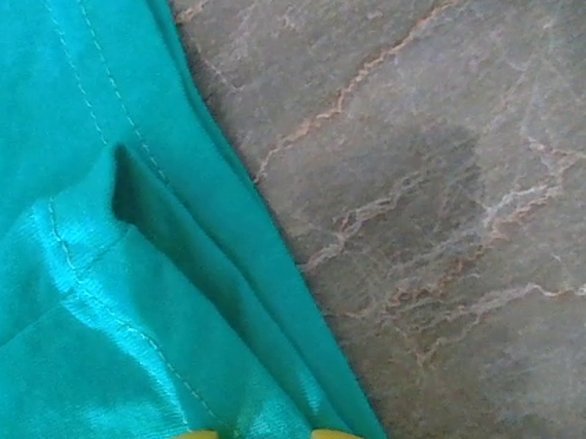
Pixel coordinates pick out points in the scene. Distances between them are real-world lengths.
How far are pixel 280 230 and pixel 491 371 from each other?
0.137ft

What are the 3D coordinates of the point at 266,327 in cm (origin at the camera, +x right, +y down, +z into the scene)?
(-0.4, 1.8, 9.1)

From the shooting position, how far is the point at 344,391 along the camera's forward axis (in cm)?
9.1

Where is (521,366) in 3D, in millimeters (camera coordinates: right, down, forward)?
(37, 24, 88)

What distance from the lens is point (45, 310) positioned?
0.098 metres

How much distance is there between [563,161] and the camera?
0.086m

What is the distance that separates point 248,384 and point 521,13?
73 millimetres

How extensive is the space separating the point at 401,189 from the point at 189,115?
0.125ft

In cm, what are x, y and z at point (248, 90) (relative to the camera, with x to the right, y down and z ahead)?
(-0.8, -2.2, 9.4)

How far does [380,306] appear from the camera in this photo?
9.1 centimetres

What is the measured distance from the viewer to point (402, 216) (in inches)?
3.55

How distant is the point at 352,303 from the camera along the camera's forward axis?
9.2 centimetres

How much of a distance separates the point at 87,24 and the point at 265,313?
2.34 inches

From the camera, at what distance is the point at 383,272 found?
0.091 meters

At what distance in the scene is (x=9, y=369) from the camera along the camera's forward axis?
3.93 inches

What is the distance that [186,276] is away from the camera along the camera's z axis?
0.306 feet

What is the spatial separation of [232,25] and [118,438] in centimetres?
7.6

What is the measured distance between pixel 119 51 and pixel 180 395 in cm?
6.1
